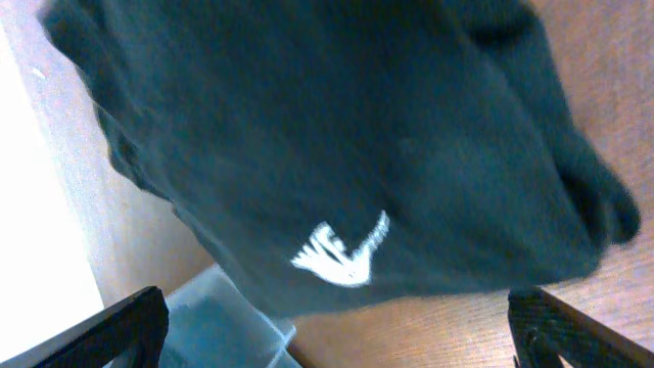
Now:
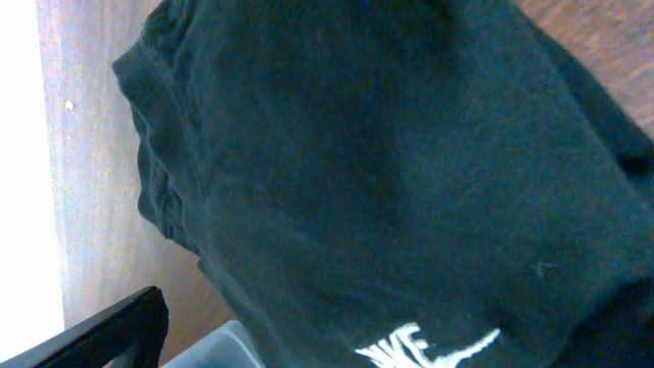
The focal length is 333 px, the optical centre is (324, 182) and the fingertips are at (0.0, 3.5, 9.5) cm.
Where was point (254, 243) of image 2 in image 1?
[195, 175]
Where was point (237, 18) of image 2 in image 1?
out of view
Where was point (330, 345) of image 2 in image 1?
[270, 258]
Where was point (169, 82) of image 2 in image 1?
[91, 26]
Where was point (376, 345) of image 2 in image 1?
[302, 251]
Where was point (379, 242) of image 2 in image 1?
[282, 153]
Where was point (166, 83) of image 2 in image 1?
[88, 27]
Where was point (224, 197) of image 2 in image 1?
[162, 135]
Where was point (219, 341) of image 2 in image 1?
[213, 281]
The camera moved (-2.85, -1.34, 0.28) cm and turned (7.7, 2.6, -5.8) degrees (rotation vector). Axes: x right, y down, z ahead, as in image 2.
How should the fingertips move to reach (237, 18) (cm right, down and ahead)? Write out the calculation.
Same point in image 1: out of view, so can't triangulate
Estimated depth: about 8.3 cm
Right of the camera = (x - centre x) * depth / focal length = (237 - 324) * 8.3 / 333 = -2.2 cm
Down from the camera = (y - centre y) * depth / focal length = (18 - 182) * 8.3 / 333 = -4.1 cm
From the fingertips = (right, down, depth) - fingertips = (-2.2, -4.1, 8.3) - (0.0, 3.5, 9.5) = (-2.2, -7.6, -1.2) cm
If I closed now, would that point be between the fingertips? no
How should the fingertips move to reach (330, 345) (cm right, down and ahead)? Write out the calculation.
Same point in image 1: (270, 258)
Lens distortion: small
With the camera's turn undone = (270, 258) rotated by (-7.7, -2.6, 5.8) degrees = (242, 301)
Disparity in x = 242 - 330 = -88 px
Pixels from centre = 242 - 324 = -82 px
Depth = (focal length * move right - pixels from centre * move ahead) / disparity = (333 * (-2.85) - (-82) * 0.28) / (-88) = (-949.05 - (-22.96)) / (-88) = -926.09 / (-88) = 10.5 cm
Right of the camera = (x - centre x) * depth / focal length = (330 - 324) * 10.5 / 333 = 0.2 cm
Down from the camera = (y - centre y) * depth / focal length = (345 - 182) * 10.5 / 333 = 5.1 cm
From the fingertips = (right, down, depth) - fingertips = (0.2, 5.1, 10.5) - (0.0, 3.5, 9.5) = (0.2, 1.6, 1.0) cm
If I closed now, would that point be between the fingertips? no
